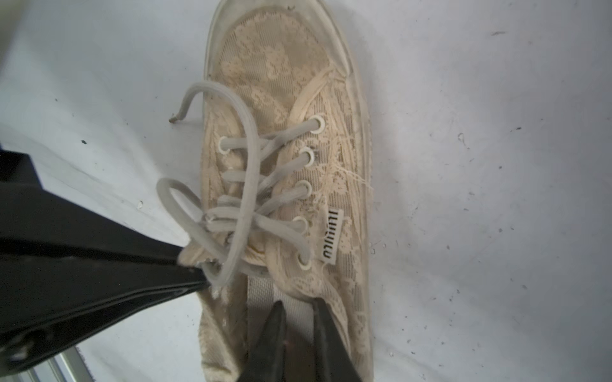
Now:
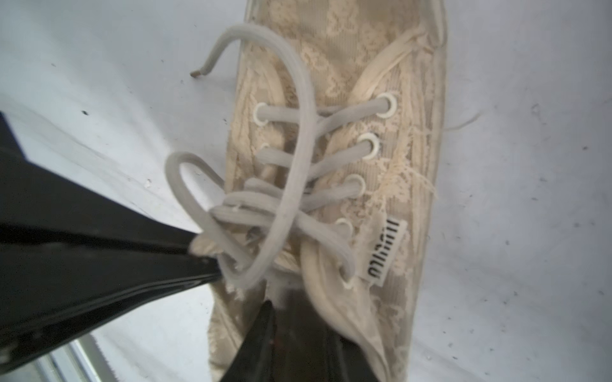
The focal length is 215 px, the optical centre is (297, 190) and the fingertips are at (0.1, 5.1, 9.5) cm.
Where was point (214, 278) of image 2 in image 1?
[200, 286]
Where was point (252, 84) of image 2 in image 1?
[214, 124]
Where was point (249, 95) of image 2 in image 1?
[213, 132]
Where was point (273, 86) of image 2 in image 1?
[230, 123]
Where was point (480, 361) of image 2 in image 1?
[434, 355]
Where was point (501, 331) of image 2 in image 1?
[449, 325]
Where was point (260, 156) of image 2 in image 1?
[226, 177]
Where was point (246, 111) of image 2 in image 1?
[212, 145]
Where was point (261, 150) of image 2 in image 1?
[227, 172]
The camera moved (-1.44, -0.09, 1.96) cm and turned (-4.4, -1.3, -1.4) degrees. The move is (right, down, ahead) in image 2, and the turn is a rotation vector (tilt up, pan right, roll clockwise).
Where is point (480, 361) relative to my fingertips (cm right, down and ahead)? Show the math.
Same point in image 1: (434, 355)
Lens distortion: small
Without the rotation = (434, 355) rotated by (4.4, 1.3, 1.4) degrees = (430, 335)
Shift in x = 430 - 480 = -50 px
Pixels from centre = 430 - 297 = 133 px
Depth = (focal length · move right - pixels from centre · move ahead) / shift = (215 · (-1.44) - 133 · 1.96) / (-50) = (-309.6 - 260.68) / (-50) = -570.28 / (-50) = 11.4 cm
Right of the camera ≈ 9.8 cm
Down from the camera ≈ 8.5 cm
Offset = (right, down, depth) - fingertips = (9.8, 8.5, 11.4) - (0.1, 5.1, 9.5) = (9.7, 3.4, 1.9) cm
Between the fingers? no
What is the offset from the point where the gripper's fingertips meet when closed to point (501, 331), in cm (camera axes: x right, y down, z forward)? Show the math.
Same point in image 1: (449, 325)
Lens distortion: small
Without the rotation = (449, 325) rotated by (4.4, 1.3, 1.4) degrees = (446, 308)
Shift in x = 446 - 501 = -55 px
Pixels from centre = 446 - 297 = 149 px
Depth = (focal length · move right - pixels from centre · move ahead) / shift = (215 · (-1.44) - 149 · 1.96) / (-55) = (-309.6 - 292.04) / (-55) = -601.64 / (-55) = 10.9 cm
Right of the camera ≈ 10.4 cm
Down from the camera ≈ 6.7 cm
Offset = (right, down, depth) - fingertips = (10.4, 6.7, 10.9) - (0.1, 5.1, 9.5) = (10.3, 1.6, 1.4) cm
Between the fingers? no
